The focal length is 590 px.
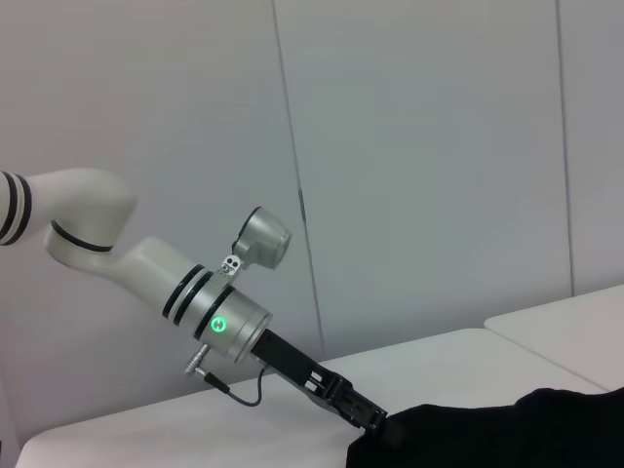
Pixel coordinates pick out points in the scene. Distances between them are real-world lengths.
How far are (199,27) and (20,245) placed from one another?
0.338 metres

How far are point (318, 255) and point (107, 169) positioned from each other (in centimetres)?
29.3

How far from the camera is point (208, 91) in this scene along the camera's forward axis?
2.430 feet

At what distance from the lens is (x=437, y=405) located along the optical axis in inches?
24.24

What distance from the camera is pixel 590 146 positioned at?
2.887ft

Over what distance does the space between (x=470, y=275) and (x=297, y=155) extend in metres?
0.315

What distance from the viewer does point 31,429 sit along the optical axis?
755 millimetres

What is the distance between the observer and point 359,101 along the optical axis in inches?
31.05

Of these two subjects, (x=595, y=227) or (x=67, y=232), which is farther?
(x=595, y=227)

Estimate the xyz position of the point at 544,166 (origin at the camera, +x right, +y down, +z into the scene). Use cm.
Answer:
(33.1, -10.2, 86.9)

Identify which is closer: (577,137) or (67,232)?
(67,232)

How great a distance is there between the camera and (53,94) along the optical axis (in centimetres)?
69.9

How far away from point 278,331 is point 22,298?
1.057 ft

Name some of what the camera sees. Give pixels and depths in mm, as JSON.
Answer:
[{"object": "pale wall", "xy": [419, 146], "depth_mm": 820}]

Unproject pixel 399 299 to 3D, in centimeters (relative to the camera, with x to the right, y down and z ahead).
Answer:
(11.7, 9.2, 85.4)

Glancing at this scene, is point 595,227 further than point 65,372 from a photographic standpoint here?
Yes

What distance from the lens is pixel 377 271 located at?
2.752 feet

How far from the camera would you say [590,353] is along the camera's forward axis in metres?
0.691
